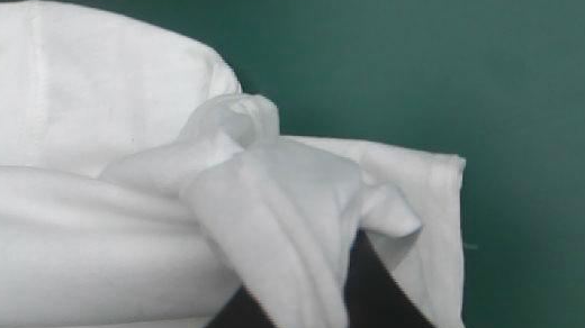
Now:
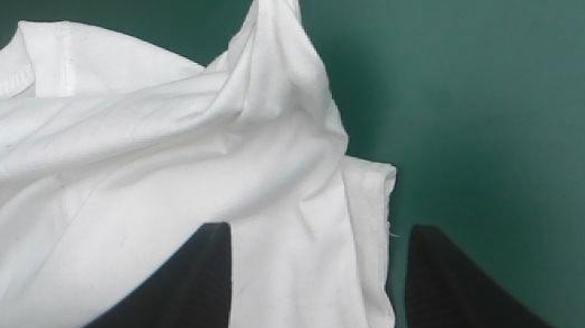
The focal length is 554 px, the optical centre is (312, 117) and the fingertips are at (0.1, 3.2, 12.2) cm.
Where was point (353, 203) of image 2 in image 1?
[418, 205]
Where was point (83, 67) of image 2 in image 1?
[58, 55]
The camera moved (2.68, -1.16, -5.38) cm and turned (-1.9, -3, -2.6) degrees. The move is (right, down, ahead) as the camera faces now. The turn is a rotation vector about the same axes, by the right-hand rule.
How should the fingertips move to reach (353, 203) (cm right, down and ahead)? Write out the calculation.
Same point in image 1: (418, 205)
Lens distortion: small
Without the rotation = (418, 205) rotated by (1.9, 3, 2.6) degrees = (444, 193)
Shift in x = 444 - 353 = 91 px
Pixels from centre = 444 - 312 = 132 px
Depth = (focal length * move right - pixels from centre * move ahead) / shift = (554 * 2.68 - 132 * (-5.38)) / 91 = (1484.72 - (-710.16)) / 91 = 2194.88 / 91 = 24.1 cm
Right of the camera = (x - centre x) * depth / focal length = (353 - 312) * 24.1 / 554 = 1.8 cm
Down from the camera = (y - centre y) * depth / focal length = (203 - 117) * 24.1 / 554 = 3.7 cm
Offset = (right, down, depth) - fingertips = (1.8, 3.7, 24.1) - (0.1, 3.2, 12.2) = (1.7, 0.5, 11.9) cm
Between the fingers? no
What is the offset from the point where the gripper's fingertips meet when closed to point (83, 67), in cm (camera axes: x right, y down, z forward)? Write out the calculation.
Same point in image 1: (58, 55)
Lens distortion: small
Without the rotation = (58, 55) rotated by (1.9, 3, 2.6) degrees = (95, 27)
Shift in y = 27 - 67 = -40 px
Pixels from centre = 27 - 117 = -90 px
Depth = (focal length * move down - pixels from centre * move ahead) / shift = (554 * (-1.16) - (-90) * (-5.38)) / (-40) = (-642.64 - 484.2) / (-40) = -1126.84 / (-40) = 28.2 cm
Right of the camera ≈ -11.5 cm
Down from the camera ≈ -2.5 cm
Offset = (right, down, depth) - fingertips = (-11.5, -2.5, 28.2) - (0.1, 3.2, 12.2) = (-11.6, -5.7, 16.0) cm
Between the fingers? no
